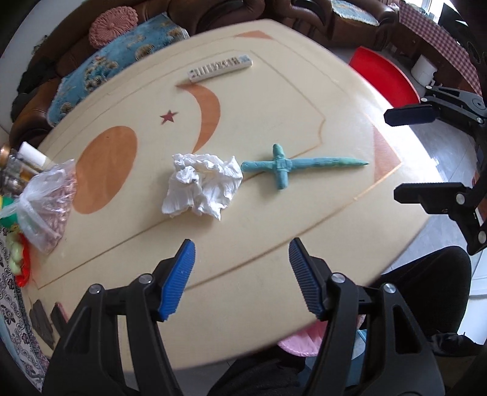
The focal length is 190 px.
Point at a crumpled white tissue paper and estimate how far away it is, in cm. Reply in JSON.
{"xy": [202, 186], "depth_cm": 21.6}
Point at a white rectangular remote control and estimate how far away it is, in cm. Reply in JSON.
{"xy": [221, 68], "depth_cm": 32.7}
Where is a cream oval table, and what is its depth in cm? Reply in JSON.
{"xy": [274, 244], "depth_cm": 23.0}
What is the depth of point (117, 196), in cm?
26.9
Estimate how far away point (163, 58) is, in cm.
40.4
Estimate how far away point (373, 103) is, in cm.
29.8
